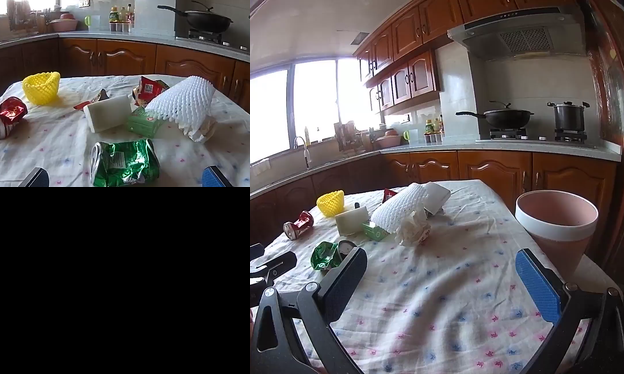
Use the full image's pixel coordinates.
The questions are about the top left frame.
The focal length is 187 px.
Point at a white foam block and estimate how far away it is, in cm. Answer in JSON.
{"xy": [108, 116], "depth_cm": 31.1}
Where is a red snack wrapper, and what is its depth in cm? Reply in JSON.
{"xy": [148, 92], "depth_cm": 36.8}
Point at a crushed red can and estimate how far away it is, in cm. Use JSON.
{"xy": [4, 118], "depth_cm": 27.5}
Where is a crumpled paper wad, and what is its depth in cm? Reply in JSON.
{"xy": [201, 129], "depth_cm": 27.4}
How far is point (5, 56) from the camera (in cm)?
111.0
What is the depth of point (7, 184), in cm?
20.0
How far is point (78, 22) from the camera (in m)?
1.900
